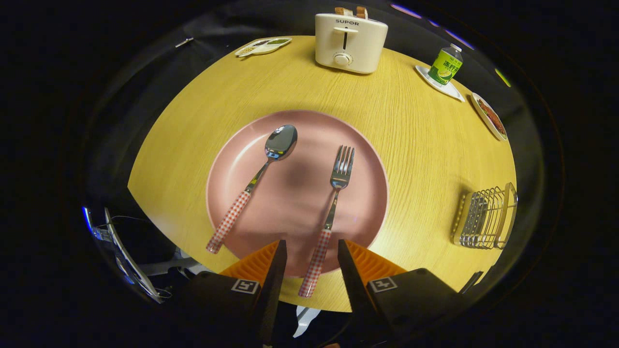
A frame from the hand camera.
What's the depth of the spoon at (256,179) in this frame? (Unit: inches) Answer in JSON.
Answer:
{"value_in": 6.8}
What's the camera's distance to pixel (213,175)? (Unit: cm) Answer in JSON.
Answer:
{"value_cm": 16.8}
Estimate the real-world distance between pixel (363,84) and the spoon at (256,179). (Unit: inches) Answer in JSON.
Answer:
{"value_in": 10.2}
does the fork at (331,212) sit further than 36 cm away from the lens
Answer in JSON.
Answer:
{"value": false}
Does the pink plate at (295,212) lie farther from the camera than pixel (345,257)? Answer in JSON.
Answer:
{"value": true}
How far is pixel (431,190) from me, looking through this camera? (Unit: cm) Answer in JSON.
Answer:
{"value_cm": 17.2}
